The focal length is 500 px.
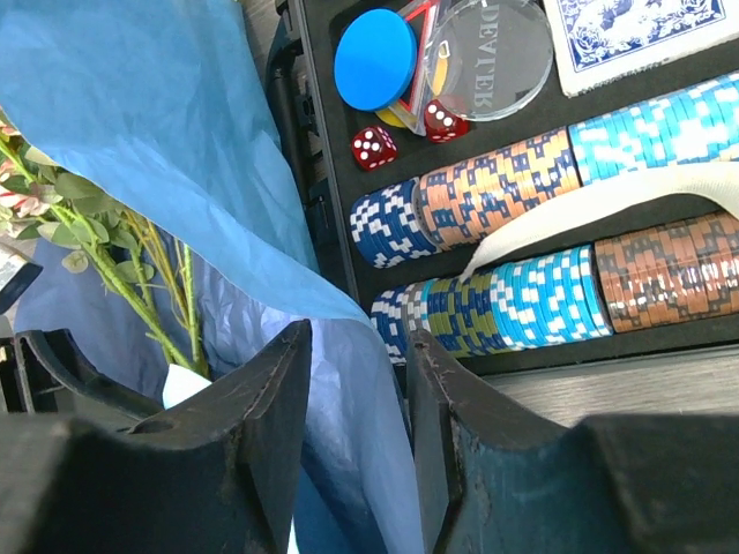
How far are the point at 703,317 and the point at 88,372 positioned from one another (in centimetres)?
37.5

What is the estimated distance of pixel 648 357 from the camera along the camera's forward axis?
204mm

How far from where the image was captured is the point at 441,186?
0.229 m

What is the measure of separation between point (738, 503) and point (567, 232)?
0.199m

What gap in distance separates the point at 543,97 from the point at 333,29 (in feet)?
0.413

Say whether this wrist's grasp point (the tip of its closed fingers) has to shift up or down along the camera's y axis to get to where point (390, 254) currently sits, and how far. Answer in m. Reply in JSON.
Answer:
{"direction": "up", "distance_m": 0.029}

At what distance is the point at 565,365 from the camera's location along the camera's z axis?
220mm

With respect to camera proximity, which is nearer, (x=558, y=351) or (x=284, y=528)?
(x=284, y=528)

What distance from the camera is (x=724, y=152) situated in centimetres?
18.2

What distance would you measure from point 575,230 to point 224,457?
7.67 inches

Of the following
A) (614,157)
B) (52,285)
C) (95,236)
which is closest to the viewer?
(614,157)

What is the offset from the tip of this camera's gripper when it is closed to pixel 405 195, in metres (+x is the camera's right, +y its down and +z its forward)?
(0.021, -0.056, 0.089)

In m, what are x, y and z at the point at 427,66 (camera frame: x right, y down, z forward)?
(0.028, -0.102, 0.242)

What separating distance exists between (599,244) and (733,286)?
0.160 ft

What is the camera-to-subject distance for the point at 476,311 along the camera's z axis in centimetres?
22.2

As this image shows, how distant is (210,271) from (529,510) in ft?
1.183

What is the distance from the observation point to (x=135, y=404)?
1.136 ft

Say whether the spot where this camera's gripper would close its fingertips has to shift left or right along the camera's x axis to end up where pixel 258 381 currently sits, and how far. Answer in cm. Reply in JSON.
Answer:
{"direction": "left", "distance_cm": 1.7}

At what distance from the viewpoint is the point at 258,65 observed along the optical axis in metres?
0.356

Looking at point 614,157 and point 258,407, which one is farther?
point 614,157

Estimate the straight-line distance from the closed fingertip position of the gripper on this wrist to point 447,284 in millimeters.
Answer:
96

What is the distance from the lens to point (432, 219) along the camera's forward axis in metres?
0.230

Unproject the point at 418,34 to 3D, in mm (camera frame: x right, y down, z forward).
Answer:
(24, -120, 246)

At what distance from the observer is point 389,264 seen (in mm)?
257

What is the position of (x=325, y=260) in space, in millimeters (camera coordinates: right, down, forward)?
(-27, -10, 300)

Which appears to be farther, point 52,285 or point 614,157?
point 52,285

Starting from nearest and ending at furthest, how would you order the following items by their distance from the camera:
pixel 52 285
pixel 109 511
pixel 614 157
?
pixel 109 511
pixel 614 157
pixel 52 285
